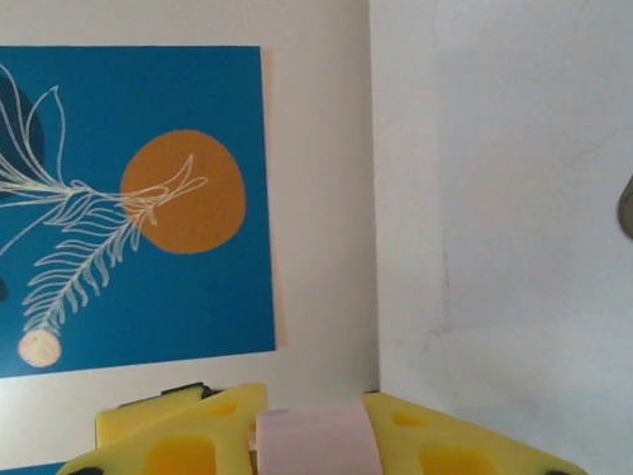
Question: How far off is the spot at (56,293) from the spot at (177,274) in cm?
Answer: Around 15.6 cm.

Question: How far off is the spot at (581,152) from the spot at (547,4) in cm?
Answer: Around 9.2 cm.

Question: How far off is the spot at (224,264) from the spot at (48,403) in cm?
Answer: Around 29.6 cm.

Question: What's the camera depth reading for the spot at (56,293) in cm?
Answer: Around 64.2 cm.

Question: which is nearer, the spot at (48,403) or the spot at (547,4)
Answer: The spot at (547,4).

